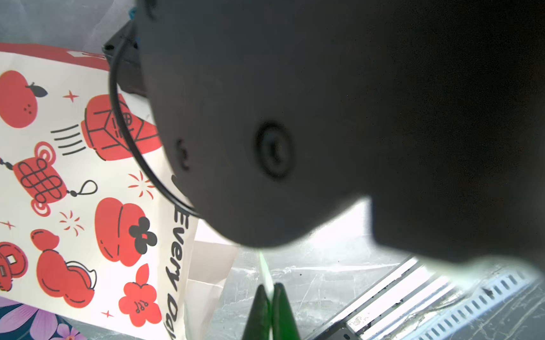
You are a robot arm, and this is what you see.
Prompt: What's the camera's distance to pixel x=240, y=322 in mm? Number only.
Response: 333

Prompt: What is the depth value of pixel x=97, y=275 in mm? Number only.
Response: 181

Prompt: what is distance of pixel x=136, y=233 to the camera
Report lengths in mm. Number only.
Response: 171

Prompt: Depth reading at pixel x=49, y=292 in mm? Number only.
Response: 189

Prompt: How far is pixel x=119, y=170 from where the picture was taken in mm? Number only.
Response: 169

Prompt: Any idea how far pixel x=119, y=170 is from pixel x=128, y=175 in mm? Number only.
Response: 9

